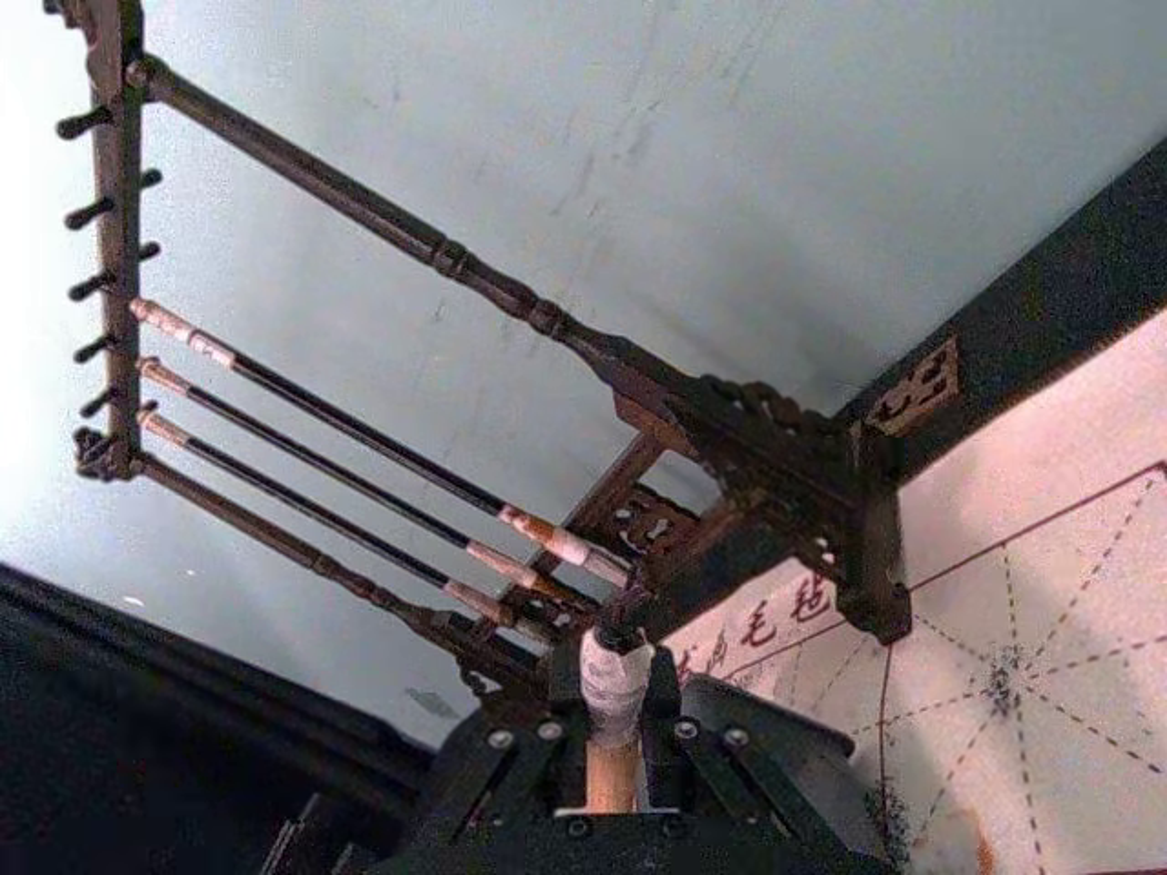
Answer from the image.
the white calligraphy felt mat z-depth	188 mm.
